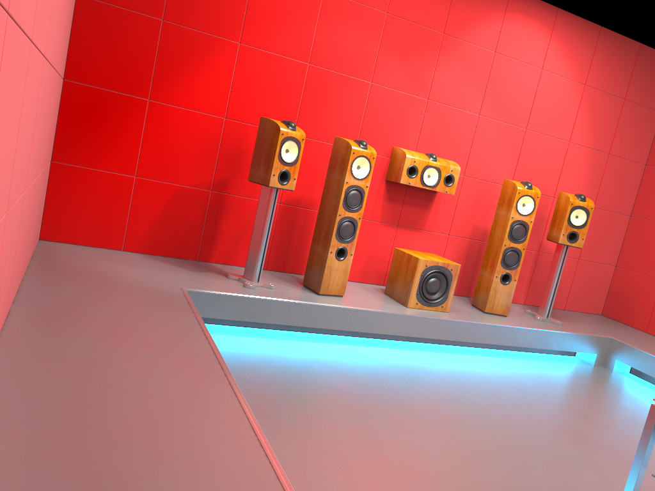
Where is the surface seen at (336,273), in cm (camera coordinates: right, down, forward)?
(6, 18, 377)

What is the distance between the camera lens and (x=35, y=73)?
1846mm

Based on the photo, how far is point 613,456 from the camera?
9.26 ft

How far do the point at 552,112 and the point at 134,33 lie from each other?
3392mm

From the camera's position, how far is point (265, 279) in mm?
3870

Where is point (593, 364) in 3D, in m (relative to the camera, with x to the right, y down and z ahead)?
(2.13, 0.96, 4.54)

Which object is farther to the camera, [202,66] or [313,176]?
[313,176]

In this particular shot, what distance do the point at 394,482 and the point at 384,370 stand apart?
4.02 ft

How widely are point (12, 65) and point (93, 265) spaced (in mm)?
2068

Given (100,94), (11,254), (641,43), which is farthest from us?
(641,43)

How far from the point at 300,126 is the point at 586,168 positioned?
9.04 feet

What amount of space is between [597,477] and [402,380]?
1.07m

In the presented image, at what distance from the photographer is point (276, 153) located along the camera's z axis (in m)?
3.41

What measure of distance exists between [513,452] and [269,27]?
2968 millimetres

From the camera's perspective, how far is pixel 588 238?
5.31m

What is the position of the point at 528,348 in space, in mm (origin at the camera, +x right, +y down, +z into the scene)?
(1600, 816, 4511)

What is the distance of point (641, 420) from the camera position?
346 cm

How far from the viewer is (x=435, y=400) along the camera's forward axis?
3033mm

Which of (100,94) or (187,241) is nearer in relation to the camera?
(100,94)

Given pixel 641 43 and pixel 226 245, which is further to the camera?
pixel 641 43

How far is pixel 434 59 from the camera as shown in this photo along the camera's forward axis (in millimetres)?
4316

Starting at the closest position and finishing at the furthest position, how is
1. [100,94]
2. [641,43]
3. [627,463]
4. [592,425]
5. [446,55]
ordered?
[627,463] < [592,425] < [100,94] < [446,55] < [641,43]

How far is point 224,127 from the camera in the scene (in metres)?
3.83
